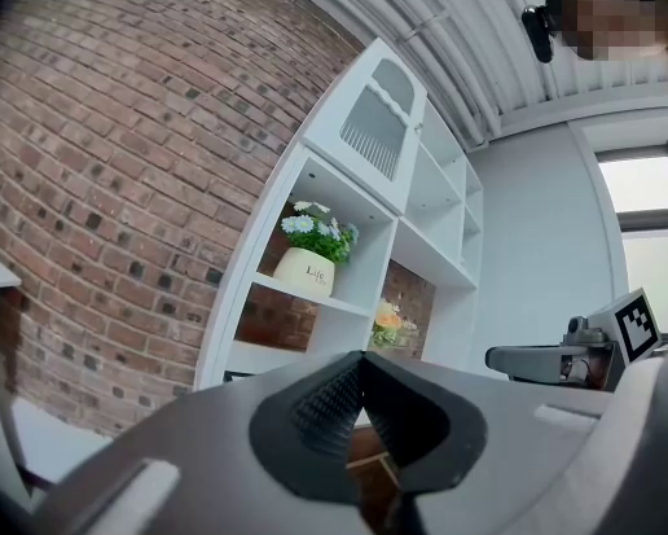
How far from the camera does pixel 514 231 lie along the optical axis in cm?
94.2

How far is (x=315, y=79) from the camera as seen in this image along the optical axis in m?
0.667

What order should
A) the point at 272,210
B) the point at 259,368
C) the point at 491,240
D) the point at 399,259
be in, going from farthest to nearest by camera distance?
the point at 491,240, the point at 399,259, the point at 259,368, the point at 272,210

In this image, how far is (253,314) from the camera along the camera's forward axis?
0.584m

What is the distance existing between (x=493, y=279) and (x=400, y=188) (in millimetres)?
1007

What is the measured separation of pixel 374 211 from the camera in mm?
461

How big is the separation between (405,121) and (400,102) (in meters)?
0.078

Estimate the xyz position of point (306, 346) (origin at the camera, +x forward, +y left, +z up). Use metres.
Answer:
(0.678, 0.103, -0.281)

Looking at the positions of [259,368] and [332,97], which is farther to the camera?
[259,368]

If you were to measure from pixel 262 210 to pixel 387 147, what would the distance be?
37.1 cm

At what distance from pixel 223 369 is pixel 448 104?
6.156 feet

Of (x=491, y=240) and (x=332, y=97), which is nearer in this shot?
(x=332, y=97)

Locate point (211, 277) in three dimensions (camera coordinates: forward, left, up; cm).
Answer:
(52.4, 34.8, -3.1)

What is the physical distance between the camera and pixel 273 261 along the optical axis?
23.31 inches

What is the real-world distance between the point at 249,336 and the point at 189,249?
0.992ft

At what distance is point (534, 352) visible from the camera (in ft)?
0.377

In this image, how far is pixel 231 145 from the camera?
0.529 metres

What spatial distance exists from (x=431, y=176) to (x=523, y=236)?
85.2 centimetres

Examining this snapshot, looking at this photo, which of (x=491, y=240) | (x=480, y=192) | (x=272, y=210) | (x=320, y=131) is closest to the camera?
(x=272, y=210)

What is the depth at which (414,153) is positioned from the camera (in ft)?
1.656

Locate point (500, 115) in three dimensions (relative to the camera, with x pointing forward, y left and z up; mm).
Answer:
(1096, -1469, 1391)

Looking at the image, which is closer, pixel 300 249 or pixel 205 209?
pixel 300 249

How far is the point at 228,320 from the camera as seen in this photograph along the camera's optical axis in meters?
0.275
